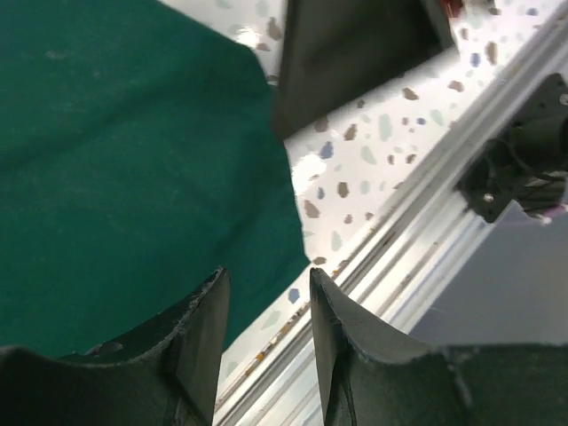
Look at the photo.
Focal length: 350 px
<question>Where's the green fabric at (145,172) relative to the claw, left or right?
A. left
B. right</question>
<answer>A</answer>
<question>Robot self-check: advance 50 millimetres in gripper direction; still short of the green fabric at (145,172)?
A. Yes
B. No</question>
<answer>A</answer>
